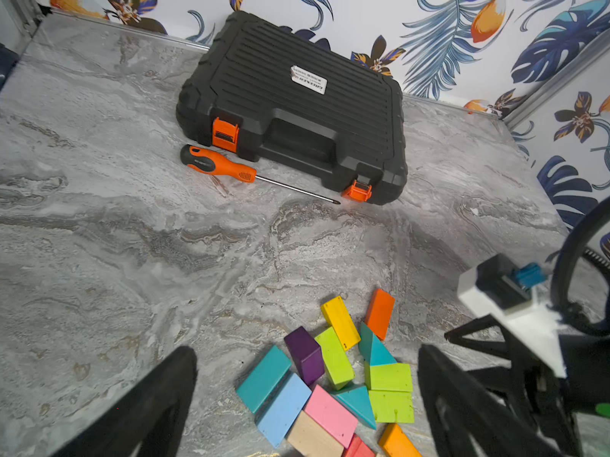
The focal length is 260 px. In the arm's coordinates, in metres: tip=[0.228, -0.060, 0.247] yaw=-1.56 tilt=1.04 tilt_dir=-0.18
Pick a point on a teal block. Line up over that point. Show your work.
Teal block: pixel (254, 391)
Where the gripper would land: (242, 373)
Offset right in the image ≈ 0.014 m
Offset up in the image ≈ -0.016 m
Image right, in the arm's axes = (cos(yaw), sin(yaw)) = (cos(-1.56), sin(-1.56)) = (0.011, -1.000)
Image up, in the arm's axes = (-sin(yaw), cos(yaw)) = (1.000, 0.011)
Move = offset right * image right + offset up * image up = 0.014 * (0.011, -1.000) + (-0.016) * (1.000, 0.011) = (-0.016, -0.014) m
Goal = tip + move = (0.228, -0.060) + (-0.016, -0.014) = (0.212, -0.074) m
Length of the move = sqrt((-0.016)^2 + (-0.014)^2) = 0.021 m
Lined up before moving (within 0.02 m)? 0.021 >= 0.02, so no
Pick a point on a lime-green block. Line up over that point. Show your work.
Lime-green block: pixel (337, 367)
Where the gripper would land: (242, 373)
Offset right in the image ≈ 0.114 m
Offset up in the image ≈ 0.007 m
Image right, in the arm's axes = (cos(yaw), sin(yaw)) = (cos(-1.56), sin(-1.56)) = (0.011, -1.000)
Image up, in the arm's axes = (-sin(yaw), cos(yaw)) = (1.000, 0.011)
Move = offset right * image right + offset up * image up = 0.114 * (0.011, -1.000) + 0.007 * (1.000, 0.011) = (0.008, -0.114) m
Goal = tip + move = (0.228, -0.060) + (0.008, -0.114) = (0.236, -0.174) m
Length of the move = sqrt(0.008^2 + (-0.114)^2) = 0.114 m
Lined up before moving (within 0.02 m)? 0.114 >= 0.02, so no
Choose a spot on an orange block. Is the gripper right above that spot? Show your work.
Orange block: pixel (378, 315)
Where the gripper would land: (242, 373)
Offset right in the image ≈ 0.178 m
Offset up in the image ≈ 0.067 m
Image right, in the arm's axes = (cos(yaw), sin(yaw)) = (cos(-1.56), sin(-1.56)) = (0.011, -1.000)
Image up, in the arm's axes = (-sin(yaw), cos(yaw)) = (1.000, 0.011)
Move = offset right * image right + offset up * image up = 0.178 * (0.011, -1.000) + 0.067 * (1.000, 0.011) = (0.069, -0.177) m
Goal = tip + move = (0.228, -0.060) + (0.069, -0.177) = (0.297, -0.237) m
Length of the move = sqrt(0.069^2 + (-0.177)^2) = 0.190 m
Lined up (within 0.02 m)? 0.190 >= 0.02, so no
